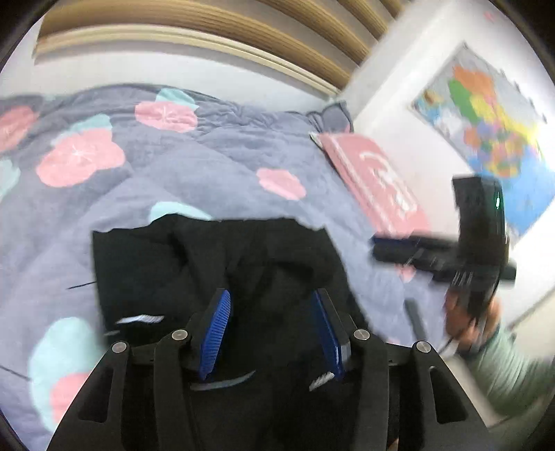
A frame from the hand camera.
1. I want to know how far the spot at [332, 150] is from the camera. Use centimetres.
Approximately 87.0cm.
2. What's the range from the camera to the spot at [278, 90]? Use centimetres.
I'd estimate 81.9cm.
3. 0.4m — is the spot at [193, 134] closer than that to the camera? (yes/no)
No
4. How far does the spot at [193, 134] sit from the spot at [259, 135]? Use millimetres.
It comes to 256mm.
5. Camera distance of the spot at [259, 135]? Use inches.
The camera is 28.5in from the spot at [259, 135].
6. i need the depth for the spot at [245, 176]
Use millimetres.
It's 561mm away.
